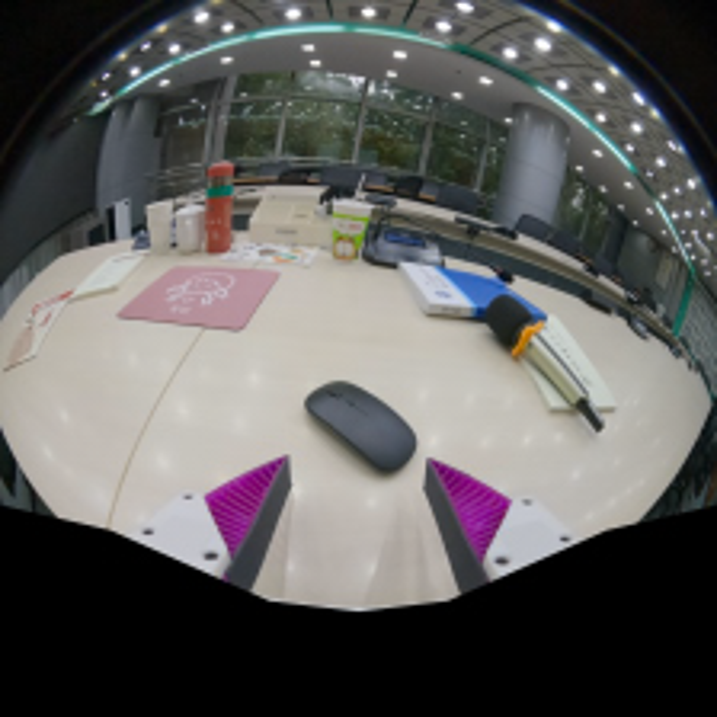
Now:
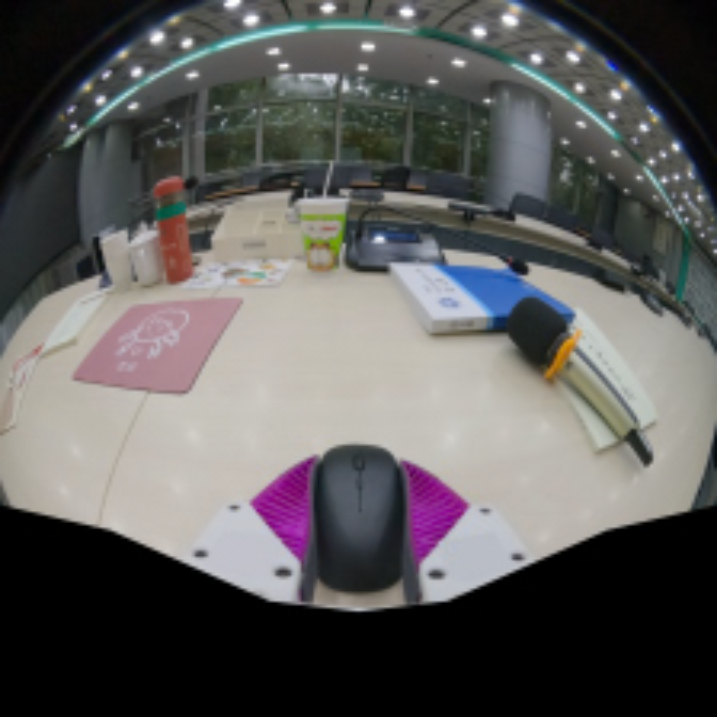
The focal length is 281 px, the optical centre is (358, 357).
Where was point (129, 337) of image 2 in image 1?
[178, 289]
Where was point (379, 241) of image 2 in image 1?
[392, 243]
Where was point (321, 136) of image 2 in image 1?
[340, 135]
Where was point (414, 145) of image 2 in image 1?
[430, 155]
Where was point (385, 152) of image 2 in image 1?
[401, 158]
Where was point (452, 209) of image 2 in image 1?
[458, 222]
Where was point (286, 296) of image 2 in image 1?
[315, 275]
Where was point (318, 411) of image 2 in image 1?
[344, 350]
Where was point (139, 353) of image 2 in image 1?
[191, 301]
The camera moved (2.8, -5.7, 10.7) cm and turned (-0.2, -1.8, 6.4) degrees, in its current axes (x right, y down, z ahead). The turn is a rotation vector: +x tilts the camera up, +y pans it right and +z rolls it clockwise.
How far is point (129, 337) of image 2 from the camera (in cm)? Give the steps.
Match in image 1: (178, 289)
Lens distortion: too large to triangulate
Depth ≈ 31.8 cm
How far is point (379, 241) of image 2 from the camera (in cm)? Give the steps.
Match in image 1: (392, 243)
Lens distortion: too large to triangulate
Depth ≈ 53.1 cm
